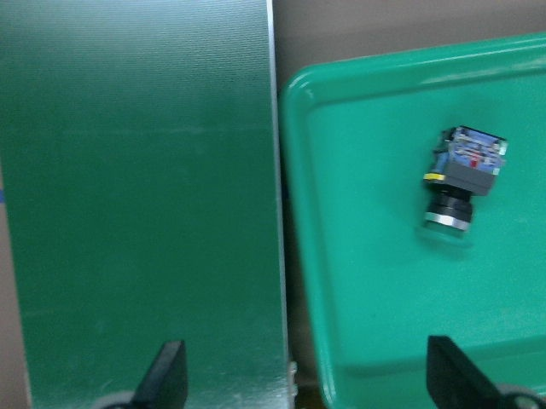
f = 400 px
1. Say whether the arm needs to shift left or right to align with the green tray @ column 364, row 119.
Right.
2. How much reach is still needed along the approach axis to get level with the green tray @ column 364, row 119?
Around 11.7 cm forward.
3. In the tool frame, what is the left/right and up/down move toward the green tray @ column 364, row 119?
You'd move 4.8 cm right and 10.2 cm up.
